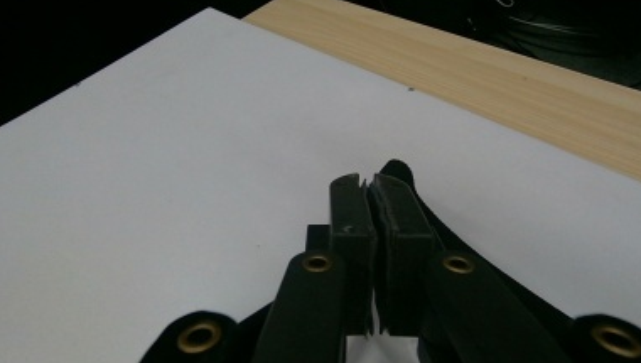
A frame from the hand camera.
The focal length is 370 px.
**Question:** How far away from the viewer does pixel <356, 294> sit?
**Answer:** 7.9 centimeters.

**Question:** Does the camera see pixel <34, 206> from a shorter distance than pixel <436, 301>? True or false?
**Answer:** False.

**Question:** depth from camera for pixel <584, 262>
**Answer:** 14.1 centimeters.

